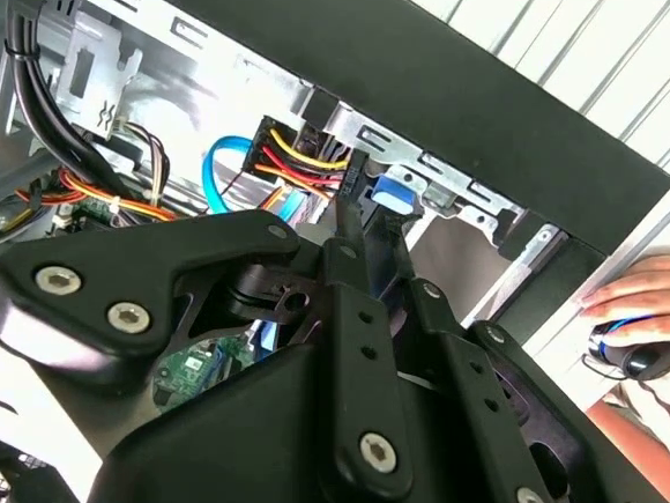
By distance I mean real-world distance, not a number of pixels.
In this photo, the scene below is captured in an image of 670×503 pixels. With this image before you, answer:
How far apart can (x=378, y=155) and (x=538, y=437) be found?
104 mm

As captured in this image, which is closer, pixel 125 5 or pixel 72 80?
pixel 125 5

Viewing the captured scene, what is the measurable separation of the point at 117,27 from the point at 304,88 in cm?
16.2

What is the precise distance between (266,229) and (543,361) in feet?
1.314

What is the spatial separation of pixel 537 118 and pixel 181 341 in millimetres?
133

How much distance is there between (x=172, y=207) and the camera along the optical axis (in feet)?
1.161

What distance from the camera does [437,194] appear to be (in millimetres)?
186

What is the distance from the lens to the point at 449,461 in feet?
0.250

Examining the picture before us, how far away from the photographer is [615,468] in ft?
0.284

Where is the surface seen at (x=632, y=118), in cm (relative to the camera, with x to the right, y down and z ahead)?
(21.3, -9.5, 32.9)

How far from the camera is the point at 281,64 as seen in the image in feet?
0.479

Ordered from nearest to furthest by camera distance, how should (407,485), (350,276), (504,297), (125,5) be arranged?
(407,485) → (350,276) → (125,5) → (504,297)

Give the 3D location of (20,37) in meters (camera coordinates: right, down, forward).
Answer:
(-0.120, -0.081, 0.171)

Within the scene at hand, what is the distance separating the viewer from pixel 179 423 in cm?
6.1

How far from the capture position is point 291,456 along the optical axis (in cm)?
6.4

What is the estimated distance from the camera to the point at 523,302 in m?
0.190

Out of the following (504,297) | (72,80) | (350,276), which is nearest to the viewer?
(350,276)

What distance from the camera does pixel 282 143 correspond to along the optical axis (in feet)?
0.565

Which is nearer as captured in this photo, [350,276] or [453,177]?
[350,276]

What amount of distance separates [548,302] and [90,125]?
262mm

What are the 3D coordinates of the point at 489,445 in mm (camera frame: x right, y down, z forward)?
(25, 31, 73)

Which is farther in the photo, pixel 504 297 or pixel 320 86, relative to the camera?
pixel 504 297

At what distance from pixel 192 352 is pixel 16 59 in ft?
0.922
